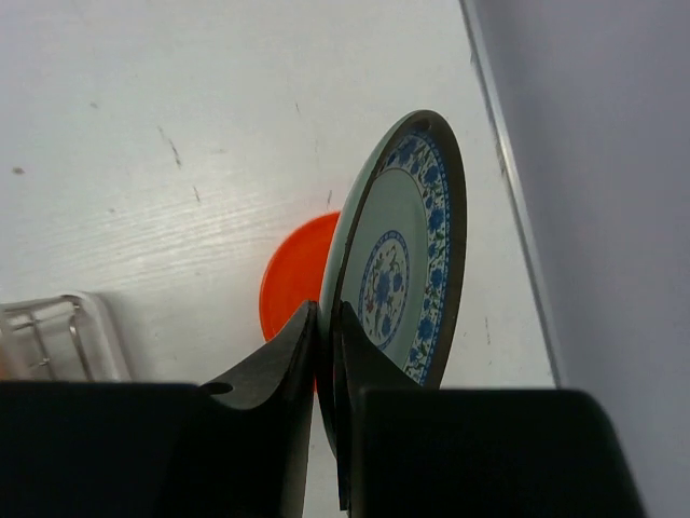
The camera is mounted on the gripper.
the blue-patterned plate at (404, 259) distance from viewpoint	8.0 inches.
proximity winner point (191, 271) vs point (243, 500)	Point (243, 500).
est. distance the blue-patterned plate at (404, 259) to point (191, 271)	7.9 inches.
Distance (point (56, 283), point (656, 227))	17.6 inches.
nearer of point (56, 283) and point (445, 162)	Point (445, 162).
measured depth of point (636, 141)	11.9 inches.
